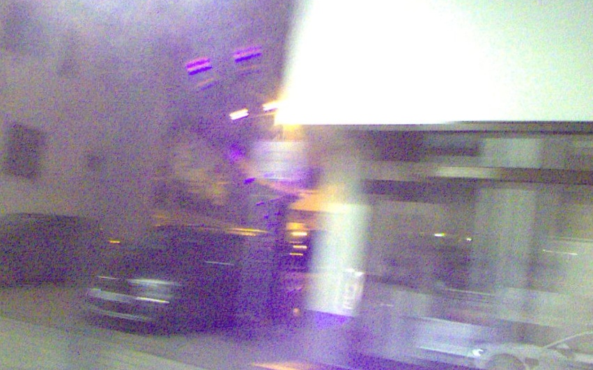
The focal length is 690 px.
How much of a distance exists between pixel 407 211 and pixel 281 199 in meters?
20.2

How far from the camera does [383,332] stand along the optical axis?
933cm

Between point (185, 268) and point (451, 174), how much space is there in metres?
4.57

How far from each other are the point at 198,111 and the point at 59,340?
3277 centimetres

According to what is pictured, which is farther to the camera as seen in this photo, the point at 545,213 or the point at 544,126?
the point at 545,213

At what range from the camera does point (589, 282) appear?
20.9ft

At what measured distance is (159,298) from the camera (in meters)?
9.36

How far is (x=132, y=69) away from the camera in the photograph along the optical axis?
221 inches

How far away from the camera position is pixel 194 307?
9.87m

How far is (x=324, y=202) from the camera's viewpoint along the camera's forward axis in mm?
35396

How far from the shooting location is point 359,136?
28.8 feet

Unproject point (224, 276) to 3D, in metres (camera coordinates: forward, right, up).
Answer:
(10.66, -1.14, -1.39)

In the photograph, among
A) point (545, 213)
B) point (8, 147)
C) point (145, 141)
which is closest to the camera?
point (545, 213)

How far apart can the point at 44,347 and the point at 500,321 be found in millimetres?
5362

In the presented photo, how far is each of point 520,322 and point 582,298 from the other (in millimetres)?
601

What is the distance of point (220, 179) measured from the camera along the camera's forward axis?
2943cm

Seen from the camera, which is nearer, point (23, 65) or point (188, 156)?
point (23, 65)

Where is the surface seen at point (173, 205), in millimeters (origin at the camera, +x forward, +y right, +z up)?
(25263, -4537, -753)

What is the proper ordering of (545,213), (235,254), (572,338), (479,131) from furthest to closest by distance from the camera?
(235,254), (545,213), (479,131), (572,338)

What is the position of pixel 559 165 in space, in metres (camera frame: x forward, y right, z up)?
(7.88, 2.96, 0.20)

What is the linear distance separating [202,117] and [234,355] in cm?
3274

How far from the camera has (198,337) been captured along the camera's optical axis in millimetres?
10005
